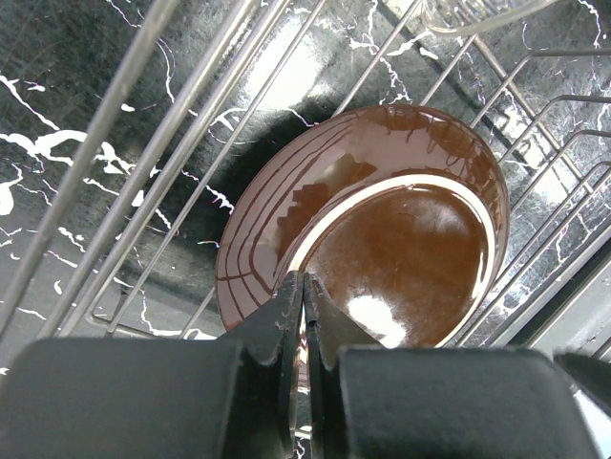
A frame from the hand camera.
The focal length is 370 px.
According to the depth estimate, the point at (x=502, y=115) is 21 cm from the camera.
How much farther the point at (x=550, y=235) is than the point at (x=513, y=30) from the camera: 8 cm.
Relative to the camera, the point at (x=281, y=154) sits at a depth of 15 cm.
